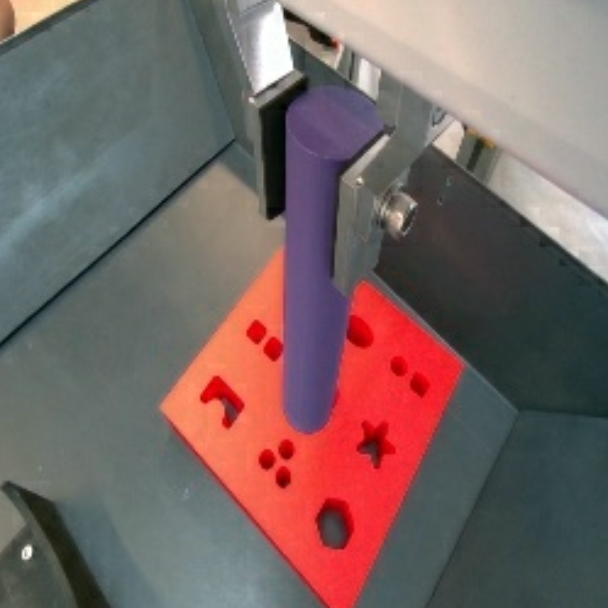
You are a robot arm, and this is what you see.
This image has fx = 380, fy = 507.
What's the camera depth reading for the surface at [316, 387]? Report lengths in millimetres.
Somewhere near 204 millimeters.

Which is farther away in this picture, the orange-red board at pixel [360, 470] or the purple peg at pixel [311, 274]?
The more distant is the orange-red board.

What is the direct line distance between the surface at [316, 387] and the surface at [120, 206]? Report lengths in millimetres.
It comes to 424 millimeters.

